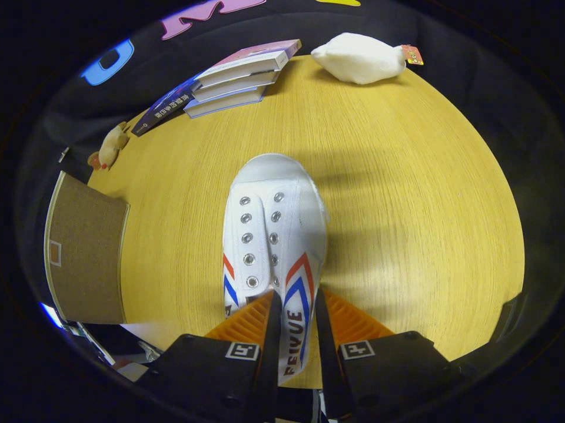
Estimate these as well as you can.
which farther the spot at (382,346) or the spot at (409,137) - The spot at (409,137)
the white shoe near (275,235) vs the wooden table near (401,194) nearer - The white shoe
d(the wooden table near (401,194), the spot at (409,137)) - 4.1 in
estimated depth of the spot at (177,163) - 11.3 in
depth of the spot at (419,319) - 4.2 in
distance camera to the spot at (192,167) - 10.6 in
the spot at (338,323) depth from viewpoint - 3.5 in
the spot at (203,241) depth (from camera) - 8.3 in
